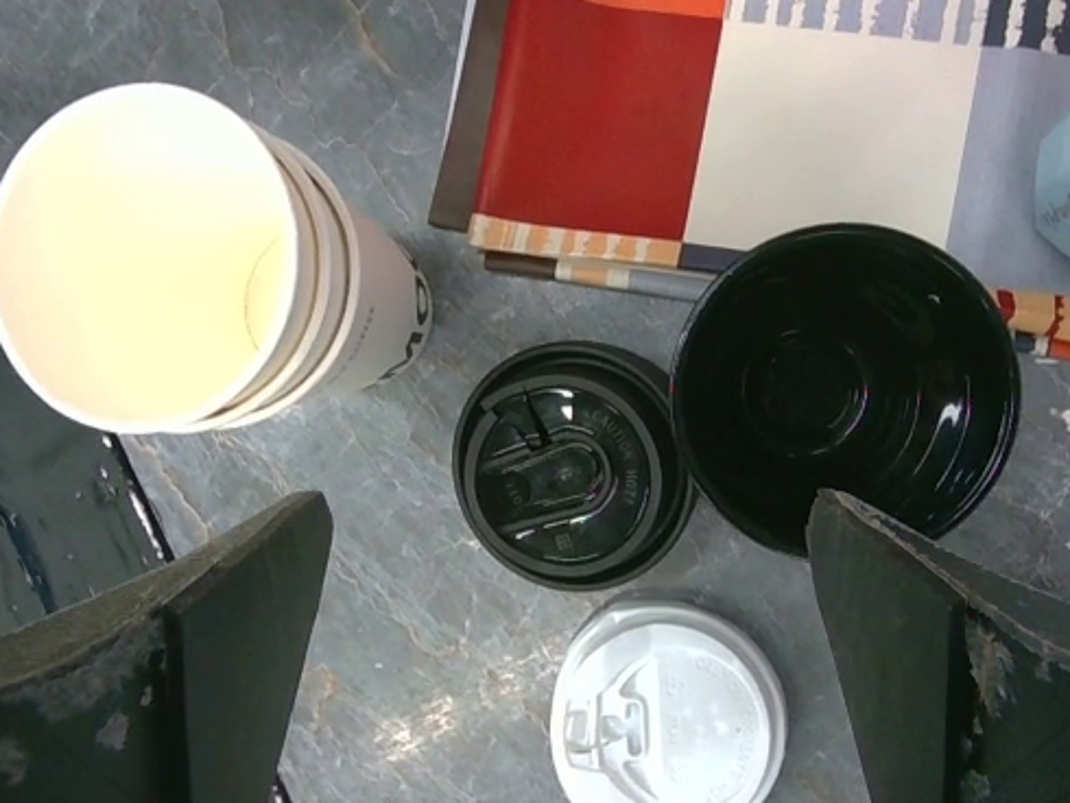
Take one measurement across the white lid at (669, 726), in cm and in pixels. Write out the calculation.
Actual size ~ 8.7 cm
Edges: (551, 726), (785, 726)
Apparent size = 785 - 551 = 234 px
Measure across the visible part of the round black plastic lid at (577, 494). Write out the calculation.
Actual size ~ 8.7 cm
Edges: (541, 348), (600, 587)
Apparent size = sqrt((600 - 541)**2 + (587 - 348)**2) = 246 px
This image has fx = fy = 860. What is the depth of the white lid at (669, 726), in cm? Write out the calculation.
Depth = focal length * actual size / apparent size = 860 * 8.7 / 234 = 32.0 cm
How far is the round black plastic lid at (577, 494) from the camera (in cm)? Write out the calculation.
Depth = focal length * actual size / apparent size = 860 * 8.7 / 246 = 30.4 cm
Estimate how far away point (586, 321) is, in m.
0.34
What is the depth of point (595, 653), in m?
0.32
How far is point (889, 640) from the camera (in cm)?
11.3
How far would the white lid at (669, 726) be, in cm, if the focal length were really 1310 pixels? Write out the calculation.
Depth = focal length * actual size / apparent size = 1310 * 8.7 / 234 = 48.7 cm
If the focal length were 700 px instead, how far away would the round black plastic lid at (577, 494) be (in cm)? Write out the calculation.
Depth = focal length * actual size / apparent size = 700 * 8.7 / 246 = 24.8 cm
